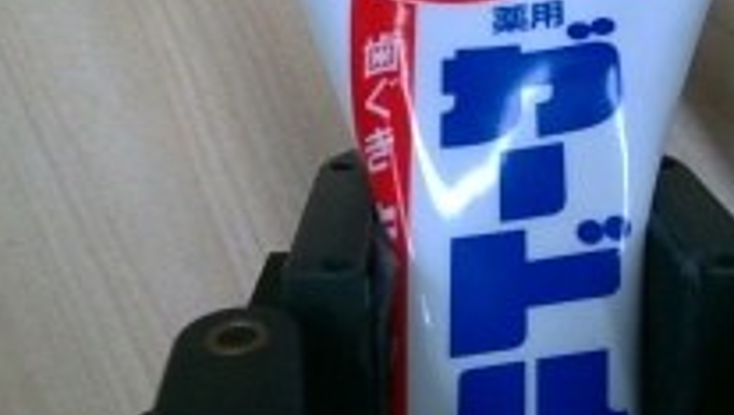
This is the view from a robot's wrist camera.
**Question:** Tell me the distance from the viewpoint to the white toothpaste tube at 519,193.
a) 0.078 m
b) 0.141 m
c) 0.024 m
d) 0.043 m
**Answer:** a) 0.078 m

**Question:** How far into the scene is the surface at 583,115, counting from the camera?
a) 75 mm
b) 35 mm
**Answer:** a) 75 mm

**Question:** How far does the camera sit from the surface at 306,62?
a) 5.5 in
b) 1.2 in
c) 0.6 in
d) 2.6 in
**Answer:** a) 5.5 in

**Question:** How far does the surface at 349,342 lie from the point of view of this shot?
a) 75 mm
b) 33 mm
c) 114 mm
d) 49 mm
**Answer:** a) 75 mm

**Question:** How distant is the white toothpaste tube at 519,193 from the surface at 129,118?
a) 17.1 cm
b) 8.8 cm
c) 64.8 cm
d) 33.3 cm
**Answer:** b) 8.8 cm

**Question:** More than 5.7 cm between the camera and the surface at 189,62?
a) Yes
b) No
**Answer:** a) Yes

